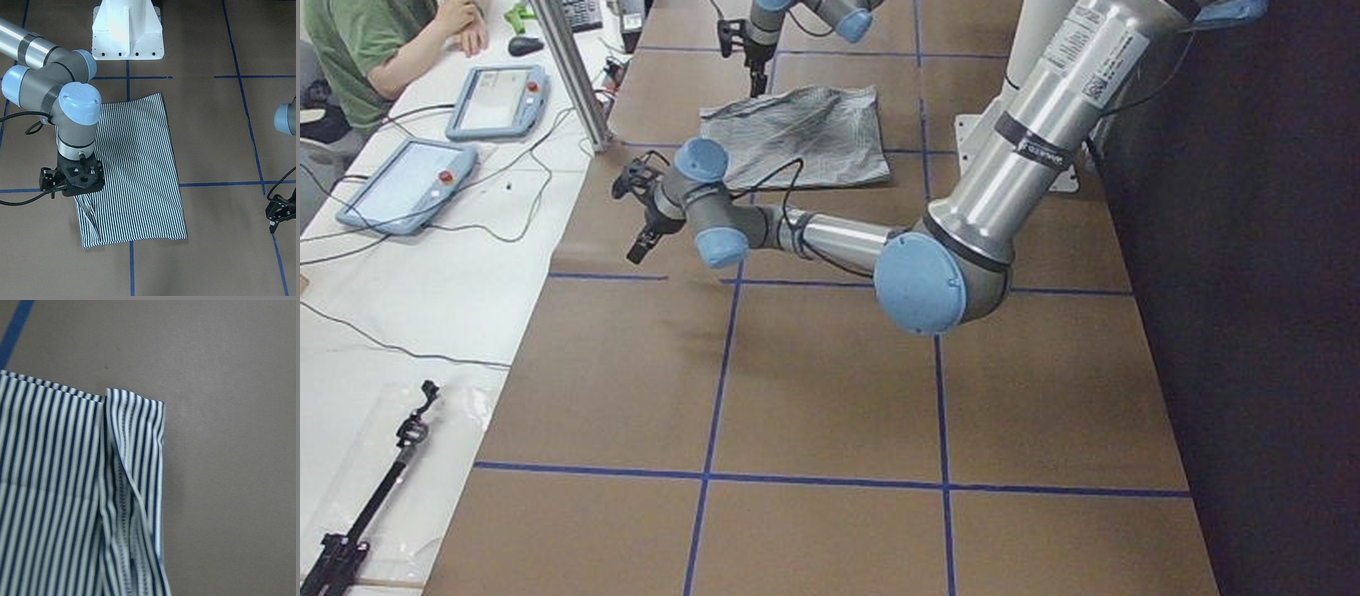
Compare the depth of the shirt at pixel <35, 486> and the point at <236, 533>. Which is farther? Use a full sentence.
Seen from the camera, of the shirt at pixel <35, 486> and the point at <236, 533> the further one is the point at <236, 533>.
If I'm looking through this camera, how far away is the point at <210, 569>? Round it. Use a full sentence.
From the lens, the point at <210, 569> is about 0.23 m away.
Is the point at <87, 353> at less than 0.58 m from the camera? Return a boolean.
True
